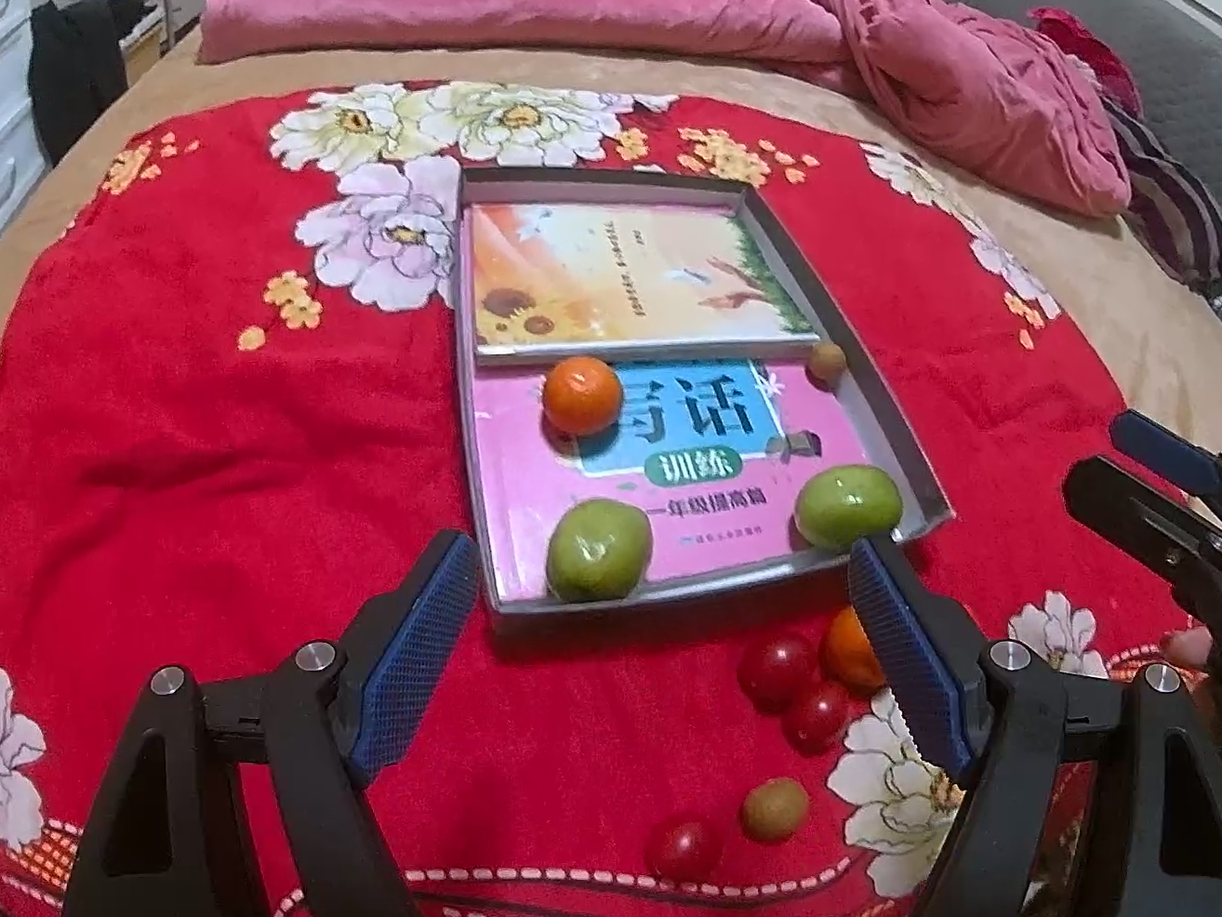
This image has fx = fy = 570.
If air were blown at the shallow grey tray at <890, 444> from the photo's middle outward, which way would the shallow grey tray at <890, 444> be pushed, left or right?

right

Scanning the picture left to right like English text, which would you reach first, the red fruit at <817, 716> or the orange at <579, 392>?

the orange

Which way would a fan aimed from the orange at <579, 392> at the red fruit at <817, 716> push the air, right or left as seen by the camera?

right

